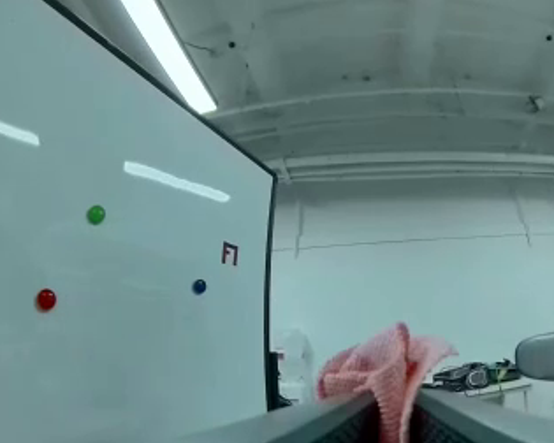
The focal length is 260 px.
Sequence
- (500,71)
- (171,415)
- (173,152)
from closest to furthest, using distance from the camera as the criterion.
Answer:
1. (171,415)
2. (173,152)
3. (500,71)

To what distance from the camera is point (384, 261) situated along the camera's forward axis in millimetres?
2403

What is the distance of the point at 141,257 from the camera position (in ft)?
1.859

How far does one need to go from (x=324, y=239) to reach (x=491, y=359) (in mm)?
2049

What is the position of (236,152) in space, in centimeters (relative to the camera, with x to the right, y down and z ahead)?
(-12.5, -20.7, 83.3)

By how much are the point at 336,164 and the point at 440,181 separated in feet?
3.991

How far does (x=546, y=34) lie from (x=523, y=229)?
6.606 feet

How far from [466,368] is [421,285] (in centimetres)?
88.1

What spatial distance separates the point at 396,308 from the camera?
216.8cm

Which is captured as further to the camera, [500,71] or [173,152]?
[500,71]

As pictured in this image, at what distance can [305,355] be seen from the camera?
2.265 m

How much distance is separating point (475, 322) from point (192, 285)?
2427 mm

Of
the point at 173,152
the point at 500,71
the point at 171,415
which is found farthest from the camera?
the point at 500,71

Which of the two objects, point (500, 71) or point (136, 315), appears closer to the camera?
point (136, 315)

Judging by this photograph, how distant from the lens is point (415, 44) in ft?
6.829

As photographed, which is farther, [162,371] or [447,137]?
[447,137]

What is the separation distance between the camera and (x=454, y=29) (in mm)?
1772

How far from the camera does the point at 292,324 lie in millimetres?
2442

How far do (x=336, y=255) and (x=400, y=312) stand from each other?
2.766 feet

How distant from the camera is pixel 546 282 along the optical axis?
1.664 m

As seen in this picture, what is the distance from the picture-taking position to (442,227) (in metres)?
2.332

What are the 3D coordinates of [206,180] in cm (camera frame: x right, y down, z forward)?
(-18.7, -10.9, 74.3)

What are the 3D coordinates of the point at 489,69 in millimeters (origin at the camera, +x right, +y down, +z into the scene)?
(1918, -1638, 1902)
